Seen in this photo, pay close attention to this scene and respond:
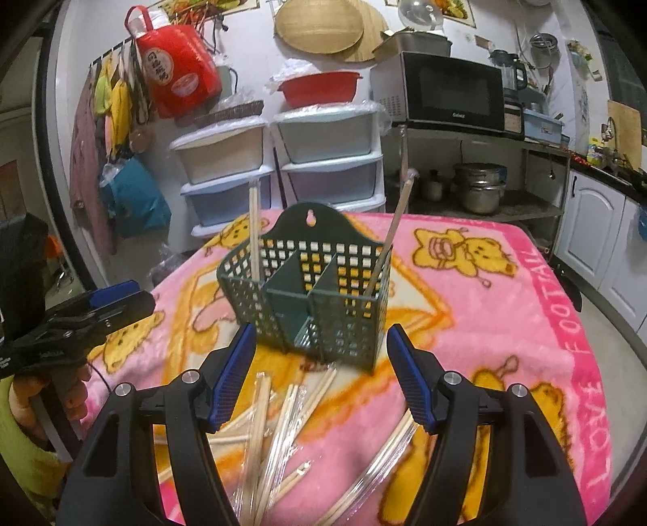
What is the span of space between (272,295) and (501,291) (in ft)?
1.113

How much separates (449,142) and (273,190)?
0.944m

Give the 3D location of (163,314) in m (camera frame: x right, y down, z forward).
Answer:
(-0.281, 0.087, 0.374)

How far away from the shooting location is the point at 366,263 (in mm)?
265

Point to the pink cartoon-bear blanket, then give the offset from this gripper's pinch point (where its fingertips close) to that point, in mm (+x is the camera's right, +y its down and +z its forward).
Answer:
(506, 308), offset (268, 24, 154)

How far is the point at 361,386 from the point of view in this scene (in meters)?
0.235

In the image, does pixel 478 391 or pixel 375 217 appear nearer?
pixel 478 391

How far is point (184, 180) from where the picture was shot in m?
0.768

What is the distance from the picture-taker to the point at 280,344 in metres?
0.283

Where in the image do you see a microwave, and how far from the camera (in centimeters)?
(449, 91), 58.6 centimeters

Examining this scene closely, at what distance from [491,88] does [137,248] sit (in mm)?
1700

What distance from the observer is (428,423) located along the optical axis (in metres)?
0.060

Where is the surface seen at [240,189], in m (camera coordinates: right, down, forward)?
(-0.268, -0.256, 0.768)

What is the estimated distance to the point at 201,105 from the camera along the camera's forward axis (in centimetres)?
76.0

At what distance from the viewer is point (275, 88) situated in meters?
0.715

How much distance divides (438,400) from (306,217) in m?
0.225

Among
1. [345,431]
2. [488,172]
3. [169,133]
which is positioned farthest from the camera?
[169,133]

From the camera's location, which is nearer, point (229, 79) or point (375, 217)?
point (375, 217)

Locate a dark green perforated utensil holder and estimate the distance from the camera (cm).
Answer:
[316,287], 22.7 cm

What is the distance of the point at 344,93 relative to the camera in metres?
0.667
